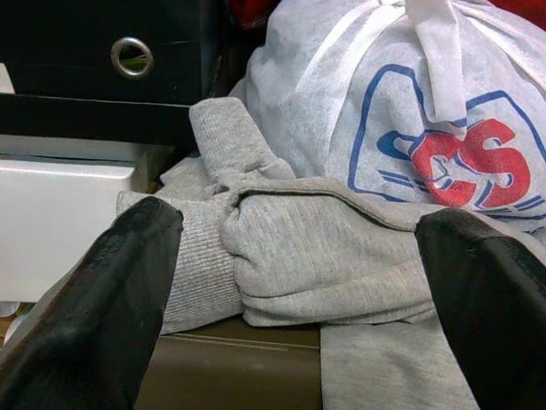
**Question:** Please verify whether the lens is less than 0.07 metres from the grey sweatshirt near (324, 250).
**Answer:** No

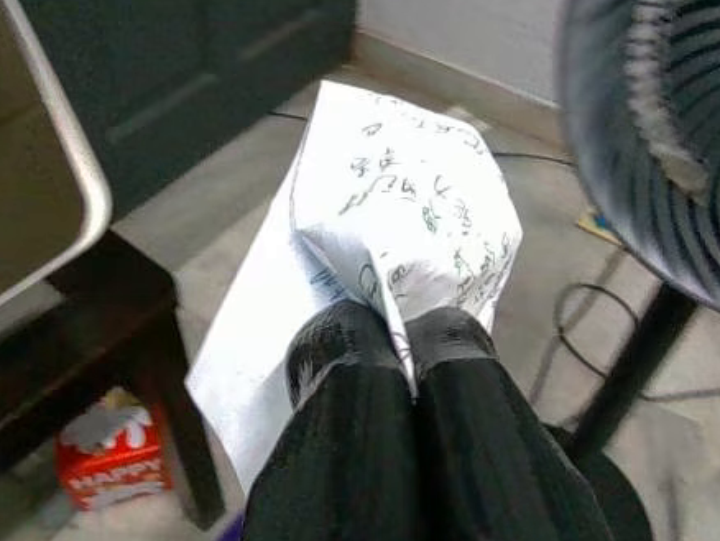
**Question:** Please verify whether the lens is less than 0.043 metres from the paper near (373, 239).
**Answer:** No

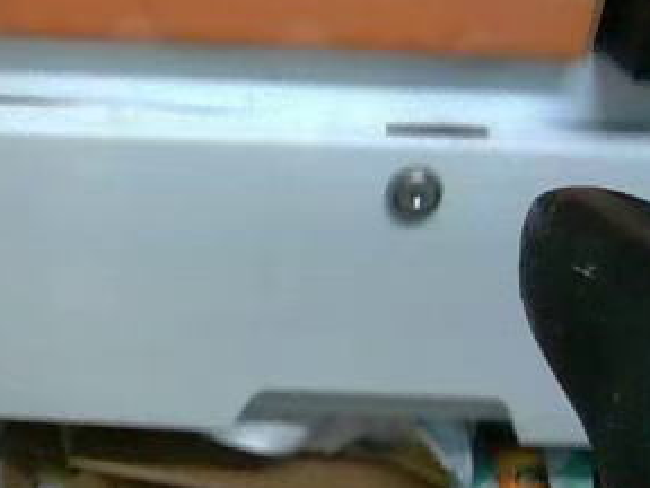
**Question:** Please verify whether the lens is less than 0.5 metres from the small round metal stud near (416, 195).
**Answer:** Yes

